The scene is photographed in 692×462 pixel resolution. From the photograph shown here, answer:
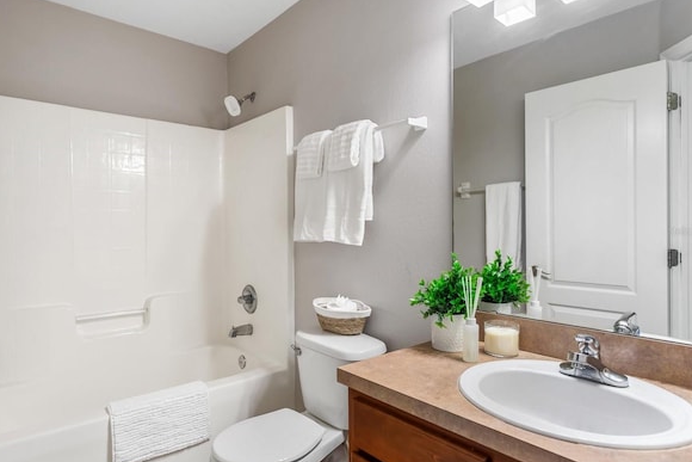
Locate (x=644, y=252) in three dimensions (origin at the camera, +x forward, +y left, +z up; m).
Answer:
(1.19, -0.84, -0.06)

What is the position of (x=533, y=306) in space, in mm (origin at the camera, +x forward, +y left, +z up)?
(1387, -621, -249)

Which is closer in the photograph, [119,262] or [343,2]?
[343,2]

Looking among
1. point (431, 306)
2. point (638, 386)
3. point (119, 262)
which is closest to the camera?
point (638, 386)

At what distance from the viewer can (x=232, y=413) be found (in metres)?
2.04

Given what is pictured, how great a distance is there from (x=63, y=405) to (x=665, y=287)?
2.77 m

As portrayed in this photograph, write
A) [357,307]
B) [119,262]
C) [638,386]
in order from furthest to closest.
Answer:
[119,262] > [357,307] > [638,386]

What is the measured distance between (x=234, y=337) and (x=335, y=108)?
1582mm

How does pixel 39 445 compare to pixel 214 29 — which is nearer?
pixel 39 445

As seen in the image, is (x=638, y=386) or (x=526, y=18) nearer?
(x=638, y=386)

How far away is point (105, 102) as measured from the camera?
8.36 feet

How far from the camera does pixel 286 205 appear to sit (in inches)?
92.3

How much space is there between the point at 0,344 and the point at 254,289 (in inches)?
52.9

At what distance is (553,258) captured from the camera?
1368 millimetres

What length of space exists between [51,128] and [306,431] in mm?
2125

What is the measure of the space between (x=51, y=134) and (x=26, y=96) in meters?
0.28

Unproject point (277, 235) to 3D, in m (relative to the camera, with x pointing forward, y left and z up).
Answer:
(2.43, 0.41, -0.03)

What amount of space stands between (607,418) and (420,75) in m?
1.34

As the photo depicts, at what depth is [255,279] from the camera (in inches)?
103

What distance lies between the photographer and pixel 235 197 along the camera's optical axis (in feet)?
9.23

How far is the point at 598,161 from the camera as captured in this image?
1249mm

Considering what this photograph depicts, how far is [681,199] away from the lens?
3.68 feet

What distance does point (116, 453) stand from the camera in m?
1.67
